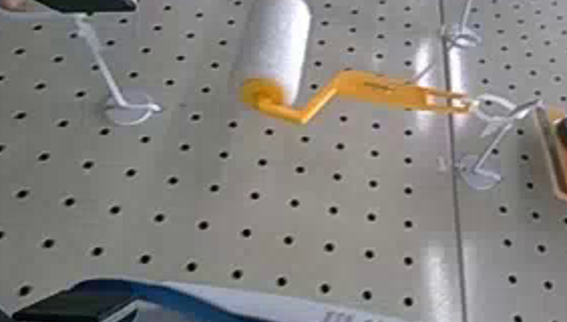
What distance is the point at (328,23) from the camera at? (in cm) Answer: The point at (328,23) sits about 43.5 cm away.
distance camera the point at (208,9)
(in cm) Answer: The point at (208,9) sits about 42.2 cm away.
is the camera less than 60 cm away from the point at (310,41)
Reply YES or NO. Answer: YES
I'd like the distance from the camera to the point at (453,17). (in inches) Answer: About 18.5 in from the camera.
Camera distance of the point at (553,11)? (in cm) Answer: I'd estimate 50.3 cm.
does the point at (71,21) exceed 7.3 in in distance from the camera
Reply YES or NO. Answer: YES
